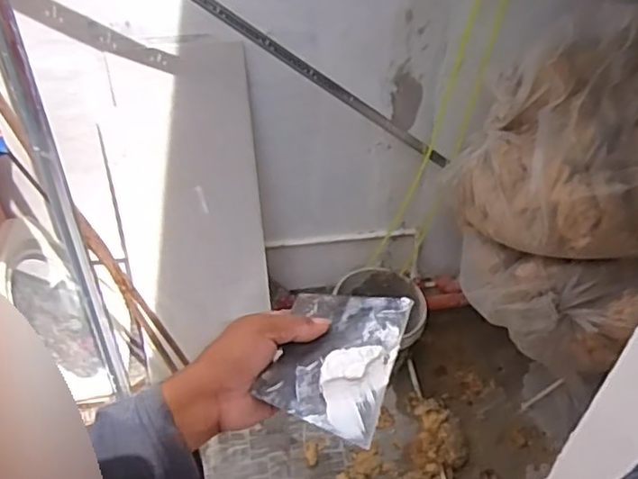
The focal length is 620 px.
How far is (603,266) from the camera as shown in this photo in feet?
5.917

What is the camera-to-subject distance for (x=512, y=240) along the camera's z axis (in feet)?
6.149

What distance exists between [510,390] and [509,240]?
96.4 centimetres

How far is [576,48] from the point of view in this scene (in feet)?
6.032

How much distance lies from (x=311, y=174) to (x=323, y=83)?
0.445m

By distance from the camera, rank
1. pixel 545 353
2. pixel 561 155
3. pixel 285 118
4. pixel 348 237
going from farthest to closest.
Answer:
pixel 348 237 > pixel 285 118 > pixel 545 353 > pixel 561 155

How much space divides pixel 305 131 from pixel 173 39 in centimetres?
54.9

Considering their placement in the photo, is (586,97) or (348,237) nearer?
(586,97)

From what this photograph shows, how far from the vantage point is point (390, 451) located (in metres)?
2.262

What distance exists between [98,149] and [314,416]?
1838 mm

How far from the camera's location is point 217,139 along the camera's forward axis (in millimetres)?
2129

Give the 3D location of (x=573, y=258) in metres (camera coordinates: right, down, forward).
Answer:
(0.749, 0.057, 1.820)

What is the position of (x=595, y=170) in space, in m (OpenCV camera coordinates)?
(0.744, -0.186, 1.666)

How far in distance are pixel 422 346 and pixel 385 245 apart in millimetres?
474

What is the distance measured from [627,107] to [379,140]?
799 millimetres

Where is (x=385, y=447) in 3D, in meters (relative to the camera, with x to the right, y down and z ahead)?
(0.243, 0.767, 2.273)

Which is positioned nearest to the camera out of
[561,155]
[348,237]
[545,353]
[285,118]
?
[561,155]

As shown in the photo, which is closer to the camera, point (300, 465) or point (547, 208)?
point (547, 208)

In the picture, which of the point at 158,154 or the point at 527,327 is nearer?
the point at 527,327

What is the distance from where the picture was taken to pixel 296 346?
1.677ft

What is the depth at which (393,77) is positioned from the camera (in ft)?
6.806

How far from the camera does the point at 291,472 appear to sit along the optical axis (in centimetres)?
220.3

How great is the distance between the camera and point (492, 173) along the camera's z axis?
191.2 centimetres
